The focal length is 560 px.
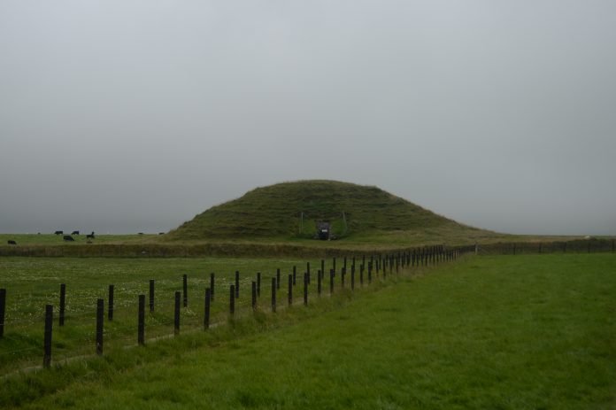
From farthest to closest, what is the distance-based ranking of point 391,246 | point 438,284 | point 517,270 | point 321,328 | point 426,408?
point 391,246 > point 517,270 > point 438,284 > point 321,328 > point 426,408

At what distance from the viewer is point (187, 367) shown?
1188cm

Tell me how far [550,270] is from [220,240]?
158 ft

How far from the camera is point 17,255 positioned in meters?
59.6

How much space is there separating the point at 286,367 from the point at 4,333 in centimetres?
788

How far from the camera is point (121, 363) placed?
39.6ft

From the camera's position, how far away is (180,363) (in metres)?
12.3

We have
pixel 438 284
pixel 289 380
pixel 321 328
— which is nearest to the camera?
pixel 289 380

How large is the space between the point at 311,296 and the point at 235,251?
4151 cm

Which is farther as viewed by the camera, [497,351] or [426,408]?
[497,351]

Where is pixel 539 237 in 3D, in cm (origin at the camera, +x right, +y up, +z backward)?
(3231, -457, -7762)

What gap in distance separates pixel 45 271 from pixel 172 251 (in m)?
25.7

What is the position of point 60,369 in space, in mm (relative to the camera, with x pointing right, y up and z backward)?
(-4957, -3298, -11141)

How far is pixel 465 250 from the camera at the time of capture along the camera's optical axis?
5919 centimetres

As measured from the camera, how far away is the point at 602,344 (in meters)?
13.5

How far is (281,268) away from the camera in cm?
4194

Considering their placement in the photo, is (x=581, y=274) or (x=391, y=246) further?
(x=391, y=246)

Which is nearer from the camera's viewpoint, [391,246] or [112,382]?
[112,382]

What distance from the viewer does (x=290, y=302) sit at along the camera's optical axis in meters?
20.9

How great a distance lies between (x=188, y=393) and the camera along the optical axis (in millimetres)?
9953

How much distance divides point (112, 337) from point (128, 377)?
4.58 m

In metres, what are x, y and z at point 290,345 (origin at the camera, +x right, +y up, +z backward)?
(-0.44, -3.57, -14.09)

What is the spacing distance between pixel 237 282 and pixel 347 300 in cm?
469
